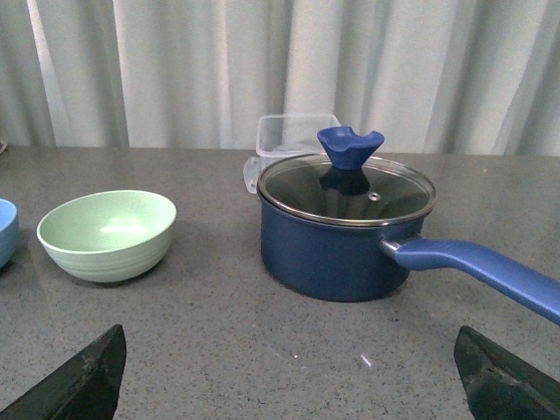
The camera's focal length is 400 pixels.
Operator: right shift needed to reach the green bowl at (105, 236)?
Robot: no
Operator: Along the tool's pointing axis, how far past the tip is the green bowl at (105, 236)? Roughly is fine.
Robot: 13in
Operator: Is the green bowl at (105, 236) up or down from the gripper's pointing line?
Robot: down
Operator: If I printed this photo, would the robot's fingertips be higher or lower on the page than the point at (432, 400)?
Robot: higher
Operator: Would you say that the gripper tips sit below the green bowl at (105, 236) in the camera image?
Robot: yes
